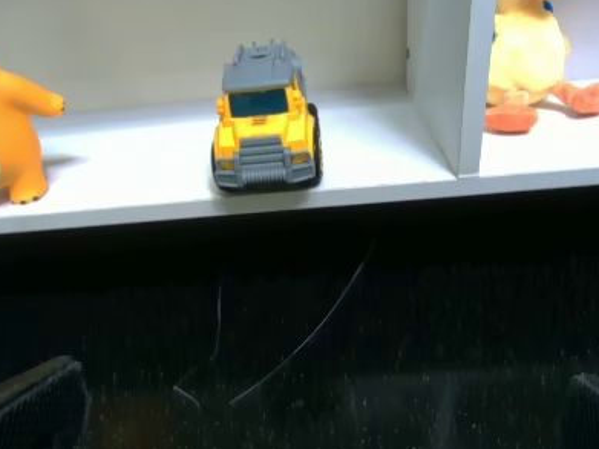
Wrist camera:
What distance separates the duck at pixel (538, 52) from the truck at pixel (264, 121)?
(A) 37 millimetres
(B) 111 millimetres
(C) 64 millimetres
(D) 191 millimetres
(D)

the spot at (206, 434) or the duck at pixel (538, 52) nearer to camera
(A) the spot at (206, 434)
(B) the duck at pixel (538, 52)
(A)

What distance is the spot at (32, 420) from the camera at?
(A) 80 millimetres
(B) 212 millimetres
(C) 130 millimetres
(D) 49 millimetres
(A)

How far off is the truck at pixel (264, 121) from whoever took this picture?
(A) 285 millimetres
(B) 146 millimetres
(A)

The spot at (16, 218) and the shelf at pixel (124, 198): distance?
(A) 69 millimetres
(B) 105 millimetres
(A)

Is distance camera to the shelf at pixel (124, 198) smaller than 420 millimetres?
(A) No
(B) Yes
(B)

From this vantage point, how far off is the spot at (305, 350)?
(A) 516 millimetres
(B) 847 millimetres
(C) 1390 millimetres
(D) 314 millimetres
(D)

